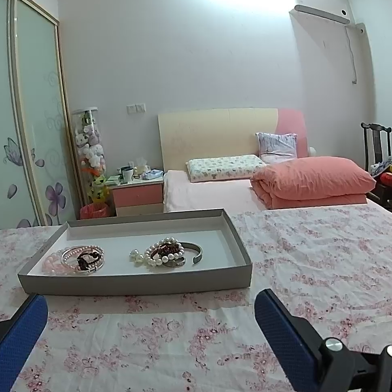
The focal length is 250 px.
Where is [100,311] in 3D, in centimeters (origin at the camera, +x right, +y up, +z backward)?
(-11.3, -14.0, -26.3)

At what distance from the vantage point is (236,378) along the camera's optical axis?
175 millimetres

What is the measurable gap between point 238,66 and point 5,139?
210.0 centimetres

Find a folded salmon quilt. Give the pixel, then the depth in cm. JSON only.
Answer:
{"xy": [314, 181], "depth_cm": 122.9}

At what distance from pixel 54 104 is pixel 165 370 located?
2.31 m

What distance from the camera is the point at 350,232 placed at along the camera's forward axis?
42.5 cm

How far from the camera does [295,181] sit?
1.24 meters

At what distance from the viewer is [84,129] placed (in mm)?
2021

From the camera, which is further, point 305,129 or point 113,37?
point 305,129

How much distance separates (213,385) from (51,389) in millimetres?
149

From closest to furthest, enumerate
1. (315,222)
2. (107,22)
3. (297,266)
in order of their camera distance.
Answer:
1. (297,266)
2. (315,222)
3. (107,22)

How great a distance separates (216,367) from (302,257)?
0.23 m

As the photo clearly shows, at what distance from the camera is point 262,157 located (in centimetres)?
223.1

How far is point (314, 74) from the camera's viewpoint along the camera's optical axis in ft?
7.50

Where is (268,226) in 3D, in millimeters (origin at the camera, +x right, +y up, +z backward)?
(143, -57, -473)

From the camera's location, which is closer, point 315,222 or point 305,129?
point 315,222

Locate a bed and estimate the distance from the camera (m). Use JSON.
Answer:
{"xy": [216, 195], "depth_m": 1.630}

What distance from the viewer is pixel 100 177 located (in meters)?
2.18

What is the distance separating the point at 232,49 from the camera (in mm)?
2156
